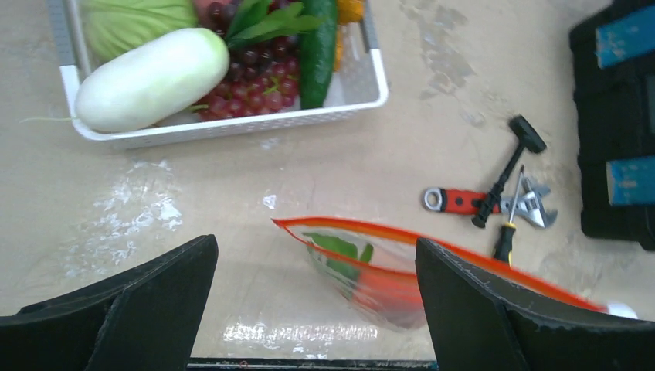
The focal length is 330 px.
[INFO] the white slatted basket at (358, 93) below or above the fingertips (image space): Above.
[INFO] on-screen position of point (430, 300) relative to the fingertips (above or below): Below.
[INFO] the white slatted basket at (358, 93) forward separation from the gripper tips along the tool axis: 26.7 centimetres.
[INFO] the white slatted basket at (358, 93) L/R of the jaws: Right.
